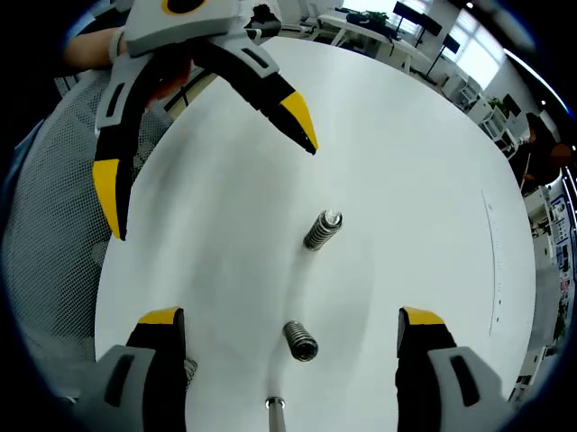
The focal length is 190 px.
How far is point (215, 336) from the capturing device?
0.423ft

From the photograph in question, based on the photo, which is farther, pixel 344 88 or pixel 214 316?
pixel 344 88

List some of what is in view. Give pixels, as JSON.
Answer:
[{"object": "bare pin", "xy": [274, 409]}]

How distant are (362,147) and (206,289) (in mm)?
239

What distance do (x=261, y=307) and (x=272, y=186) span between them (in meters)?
0.112

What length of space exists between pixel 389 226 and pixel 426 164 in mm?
151

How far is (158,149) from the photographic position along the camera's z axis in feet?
0.611

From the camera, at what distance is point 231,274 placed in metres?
0.150

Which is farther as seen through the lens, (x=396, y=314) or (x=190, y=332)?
(x=396, y=314)

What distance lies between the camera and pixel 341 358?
13.2 cm

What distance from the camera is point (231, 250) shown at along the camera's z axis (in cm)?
15.7

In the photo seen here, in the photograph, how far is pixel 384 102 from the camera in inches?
11.05

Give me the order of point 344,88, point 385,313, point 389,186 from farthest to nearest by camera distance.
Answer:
point 344,88 > point 389,186 > point 385,313

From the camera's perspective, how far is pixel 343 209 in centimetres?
18.4

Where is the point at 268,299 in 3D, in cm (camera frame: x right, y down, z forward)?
(-2.0, 6.3, 14.6)

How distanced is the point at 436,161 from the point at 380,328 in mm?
275

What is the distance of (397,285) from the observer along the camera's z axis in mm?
162

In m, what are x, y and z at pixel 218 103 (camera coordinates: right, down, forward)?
(-0.108, -0.174, 0.224)
